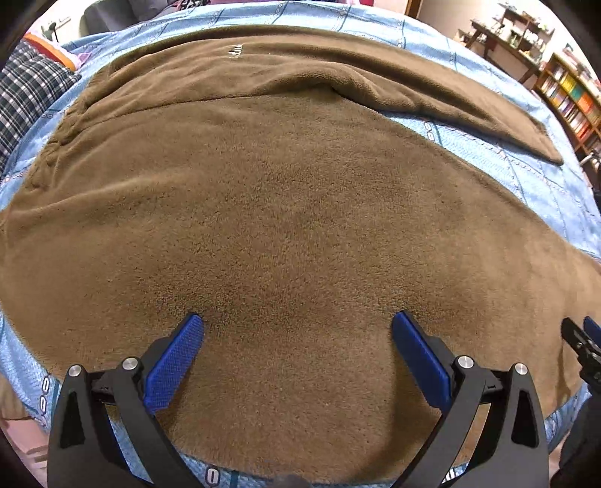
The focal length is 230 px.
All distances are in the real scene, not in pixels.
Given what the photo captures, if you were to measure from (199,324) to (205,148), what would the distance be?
0.373 feet

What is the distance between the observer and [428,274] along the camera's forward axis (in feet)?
0.38

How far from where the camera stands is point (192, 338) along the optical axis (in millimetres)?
92

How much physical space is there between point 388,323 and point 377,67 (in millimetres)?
272

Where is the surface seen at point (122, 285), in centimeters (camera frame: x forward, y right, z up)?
(10.3, -10.1, -2.2)

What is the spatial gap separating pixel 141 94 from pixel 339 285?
26.4cm

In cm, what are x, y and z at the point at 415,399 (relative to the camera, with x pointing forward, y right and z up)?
(8.9, 6.0, -7.9)

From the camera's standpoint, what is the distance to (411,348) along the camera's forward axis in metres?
0.09

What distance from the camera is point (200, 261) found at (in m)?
0.11

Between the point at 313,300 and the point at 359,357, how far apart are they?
36mm

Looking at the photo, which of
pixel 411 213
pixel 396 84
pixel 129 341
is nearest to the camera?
pixel 129 341

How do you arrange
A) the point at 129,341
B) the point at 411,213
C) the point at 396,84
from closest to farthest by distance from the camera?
the point at 129,341 < the point at 411,213 < the point at 396,84

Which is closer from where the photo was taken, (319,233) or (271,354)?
(271,354)

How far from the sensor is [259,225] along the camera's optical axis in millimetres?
121

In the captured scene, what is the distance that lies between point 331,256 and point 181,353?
85 millimetres

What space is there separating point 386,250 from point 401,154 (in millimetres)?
86

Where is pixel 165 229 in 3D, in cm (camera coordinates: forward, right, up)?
(11.6, -7.5, 1.0)

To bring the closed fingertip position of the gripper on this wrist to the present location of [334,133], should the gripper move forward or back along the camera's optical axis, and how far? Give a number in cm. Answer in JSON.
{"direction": "forward", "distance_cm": 2.3}

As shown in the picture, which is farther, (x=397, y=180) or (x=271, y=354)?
(x=397, y=180)

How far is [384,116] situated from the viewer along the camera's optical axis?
0.17 metres

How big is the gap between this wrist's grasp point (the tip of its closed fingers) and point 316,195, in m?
0.07

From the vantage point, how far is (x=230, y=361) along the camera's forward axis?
3.83 inches

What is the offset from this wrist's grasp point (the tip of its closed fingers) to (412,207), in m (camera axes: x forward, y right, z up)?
(0.005, 0.074, 0.061)

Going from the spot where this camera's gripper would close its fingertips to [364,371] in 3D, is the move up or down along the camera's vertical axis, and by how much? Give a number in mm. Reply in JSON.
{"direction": "down", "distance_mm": 24}

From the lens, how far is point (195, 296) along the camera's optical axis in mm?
107

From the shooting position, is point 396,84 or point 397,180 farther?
point 396,84

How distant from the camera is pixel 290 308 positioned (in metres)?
0.11
